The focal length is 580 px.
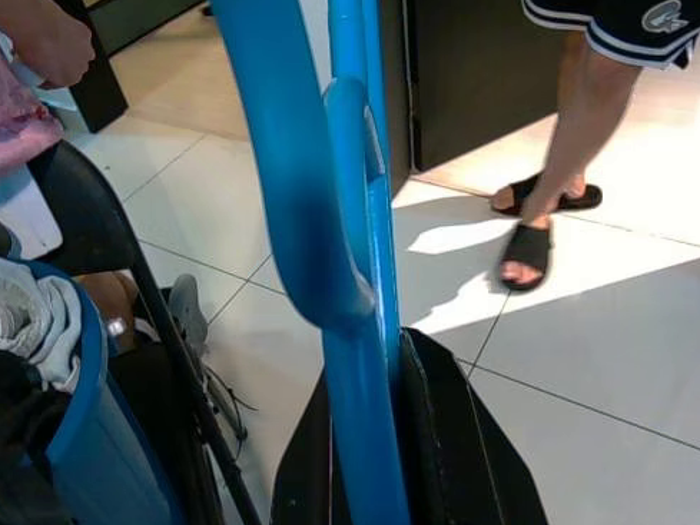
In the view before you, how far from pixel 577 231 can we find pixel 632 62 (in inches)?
21.63

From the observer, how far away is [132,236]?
2.039 feet

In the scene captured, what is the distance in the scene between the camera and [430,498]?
0.069 metres

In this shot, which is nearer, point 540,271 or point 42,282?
point 42,282

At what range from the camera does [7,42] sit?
549mm

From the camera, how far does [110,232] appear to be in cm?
60.4

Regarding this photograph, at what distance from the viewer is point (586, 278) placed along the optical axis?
4.097 feet

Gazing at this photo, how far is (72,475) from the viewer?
348 millimetres

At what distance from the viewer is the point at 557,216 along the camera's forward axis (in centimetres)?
139.7

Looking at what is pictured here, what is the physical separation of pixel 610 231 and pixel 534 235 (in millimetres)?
210

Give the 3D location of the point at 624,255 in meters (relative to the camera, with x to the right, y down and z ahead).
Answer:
(0.604, -0.016, 1.287)

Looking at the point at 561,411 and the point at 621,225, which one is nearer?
the point at 561,411

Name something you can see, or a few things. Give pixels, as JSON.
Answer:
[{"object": "blue basket", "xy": [105, 452]}]

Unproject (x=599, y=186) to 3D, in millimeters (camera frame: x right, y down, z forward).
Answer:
(623, -190, 1462)

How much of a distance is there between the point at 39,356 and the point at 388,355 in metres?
0.373

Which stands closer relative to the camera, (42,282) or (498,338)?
(42,282)

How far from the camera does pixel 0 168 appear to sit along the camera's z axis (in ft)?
1.714

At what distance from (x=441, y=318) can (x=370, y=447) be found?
115.5 cm
